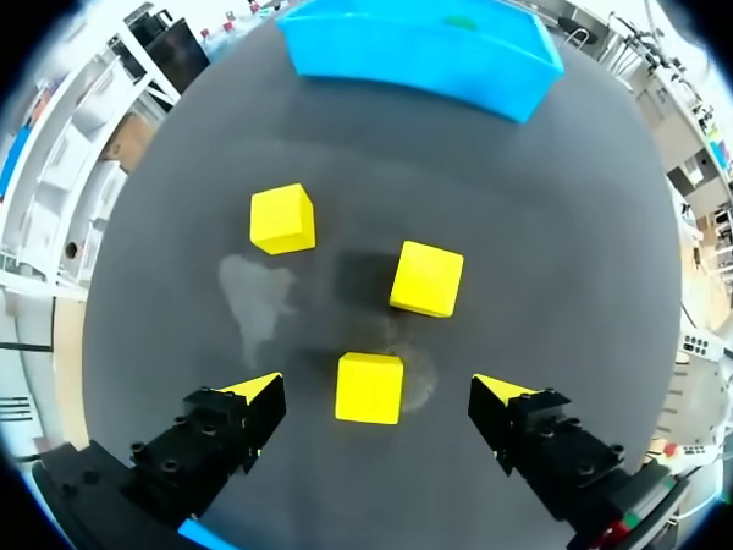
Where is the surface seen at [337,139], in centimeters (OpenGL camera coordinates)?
(-2.2, 10.1, -17.3)

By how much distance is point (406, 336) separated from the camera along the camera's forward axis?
14.3cm

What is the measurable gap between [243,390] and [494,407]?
95mm

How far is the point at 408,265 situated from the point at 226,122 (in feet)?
0.73

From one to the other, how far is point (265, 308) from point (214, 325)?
0.142 ft

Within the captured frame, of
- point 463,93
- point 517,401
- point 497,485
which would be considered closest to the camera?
point 517,401

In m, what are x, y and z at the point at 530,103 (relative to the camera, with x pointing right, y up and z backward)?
(0.127, 0.138, -0.138)

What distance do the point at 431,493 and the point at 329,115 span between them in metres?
0.29

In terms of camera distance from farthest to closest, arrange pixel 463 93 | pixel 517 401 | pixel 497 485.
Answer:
pixel 463 93, pixel 497 485, pixel 517 401

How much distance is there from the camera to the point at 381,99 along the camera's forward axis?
18.0cm

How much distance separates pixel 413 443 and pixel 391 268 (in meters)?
0.11

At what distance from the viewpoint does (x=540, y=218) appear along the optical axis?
15.1cm

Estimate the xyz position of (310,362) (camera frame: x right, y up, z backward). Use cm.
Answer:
(-3.3, -5.1, -14.4)

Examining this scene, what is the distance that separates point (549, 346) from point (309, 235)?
0.17 meters

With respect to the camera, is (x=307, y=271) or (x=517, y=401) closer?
(x=517, y=401)

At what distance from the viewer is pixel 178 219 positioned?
0.564 feet

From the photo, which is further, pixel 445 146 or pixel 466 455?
pixel 445 146

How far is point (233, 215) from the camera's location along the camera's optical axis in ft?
0.55

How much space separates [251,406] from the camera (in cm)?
7.4

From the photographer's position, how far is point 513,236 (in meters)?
0.15

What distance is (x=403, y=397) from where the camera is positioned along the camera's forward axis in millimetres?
136

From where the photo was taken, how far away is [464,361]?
0.14 metres

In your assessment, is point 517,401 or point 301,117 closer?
point 517,401
